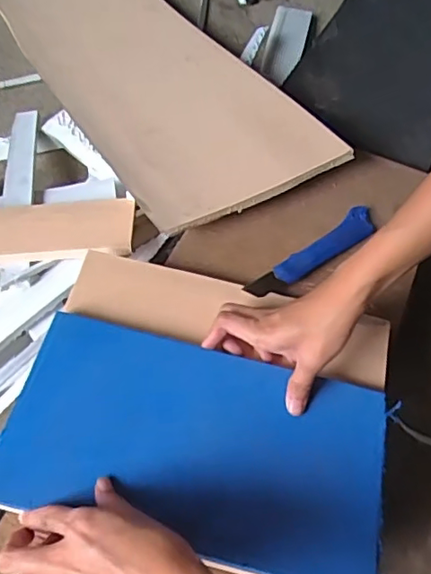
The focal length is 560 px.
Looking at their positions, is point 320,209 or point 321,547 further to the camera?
point 320,209

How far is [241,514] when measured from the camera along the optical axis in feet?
1.369

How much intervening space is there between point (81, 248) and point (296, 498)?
0.299m

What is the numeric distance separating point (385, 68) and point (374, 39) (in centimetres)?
6.0

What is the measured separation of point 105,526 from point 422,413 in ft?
1.106

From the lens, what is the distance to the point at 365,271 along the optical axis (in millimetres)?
398

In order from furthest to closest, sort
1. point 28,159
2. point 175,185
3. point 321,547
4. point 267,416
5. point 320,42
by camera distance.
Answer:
1. point 320,42
2. point 28,159
3. point 175,185
4. point 267,416
5. point 321,547

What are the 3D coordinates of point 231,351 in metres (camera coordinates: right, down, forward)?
(0.013, 0.054, 0.480)

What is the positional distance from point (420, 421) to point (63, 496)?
33.5 centimetres

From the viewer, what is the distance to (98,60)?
69.3 cm

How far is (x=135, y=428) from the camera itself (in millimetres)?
444

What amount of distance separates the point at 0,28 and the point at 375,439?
754mm

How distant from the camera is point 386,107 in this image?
2.337 ft

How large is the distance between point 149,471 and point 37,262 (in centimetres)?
23.8

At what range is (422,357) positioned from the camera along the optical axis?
0.578 m

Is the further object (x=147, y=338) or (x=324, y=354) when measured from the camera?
(x=147, y=338)

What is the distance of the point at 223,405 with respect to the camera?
45.5 centimetres

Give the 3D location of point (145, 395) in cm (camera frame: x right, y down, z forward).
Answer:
(-5.6, 8.7, 45.8)

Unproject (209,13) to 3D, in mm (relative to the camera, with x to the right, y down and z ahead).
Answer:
(-10, -456, 912)

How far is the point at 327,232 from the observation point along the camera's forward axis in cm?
57.2

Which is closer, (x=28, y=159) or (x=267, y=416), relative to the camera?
(x=267, y=416)

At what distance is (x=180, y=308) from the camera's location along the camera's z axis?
1.686 ft

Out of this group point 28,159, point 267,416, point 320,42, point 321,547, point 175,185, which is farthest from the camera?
point 320,42
